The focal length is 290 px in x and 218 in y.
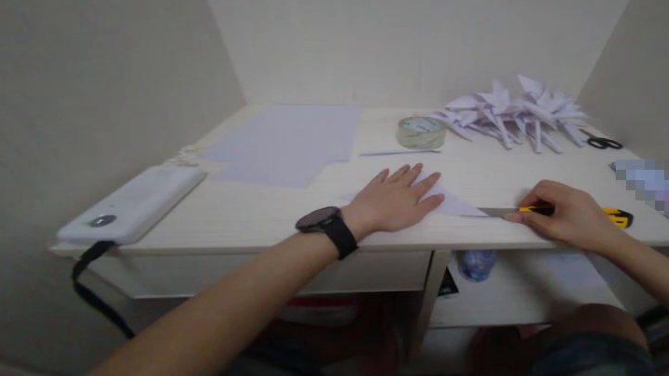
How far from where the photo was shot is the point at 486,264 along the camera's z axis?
0.584m

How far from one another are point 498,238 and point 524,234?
0.105 ft

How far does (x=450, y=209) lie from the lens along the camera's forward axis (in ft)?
1.203

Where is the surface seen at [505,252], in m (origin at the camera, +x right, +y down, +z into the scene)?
(0.360, 0.187, 0.591)

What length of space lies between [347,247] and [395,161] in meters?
0.222

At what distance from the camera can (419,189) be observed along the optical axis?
1.272ft

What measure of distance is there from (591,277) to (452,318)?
303 millimetres

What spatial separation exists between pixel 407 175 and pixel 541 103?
0.343m

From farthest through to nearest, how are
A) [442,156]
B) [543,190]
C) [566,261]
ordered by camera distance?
[566,261]
[442,156]
[543,190]

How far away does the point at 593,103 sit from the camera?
19.40 inches

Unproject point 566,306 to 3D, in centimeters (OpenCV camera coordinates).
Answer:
(44.0, 30.6, 52.7)

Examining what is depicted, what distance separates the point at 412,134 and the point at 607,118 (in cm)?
42.0

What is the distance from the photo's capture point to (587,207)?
272 mm

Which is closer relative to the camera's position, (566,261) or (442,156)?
(442,156)

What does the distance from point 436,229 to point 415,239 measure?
30 mm

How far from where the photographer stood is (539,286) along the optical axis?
1.824 feet

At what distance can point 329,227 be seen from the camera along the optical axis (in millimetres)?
307

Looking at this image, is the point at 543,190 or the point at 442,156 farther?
the point at 442,156

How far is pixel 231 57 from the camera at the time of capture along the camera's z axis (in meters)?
0.621

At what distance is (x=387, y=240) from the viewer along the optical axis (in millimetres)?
352

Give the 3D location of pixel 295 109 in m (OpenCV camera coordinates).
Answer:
(-0.084, -0.232, 0.667)

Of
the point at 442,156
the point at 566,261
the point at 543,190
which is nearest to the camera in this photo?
the point at 543,190
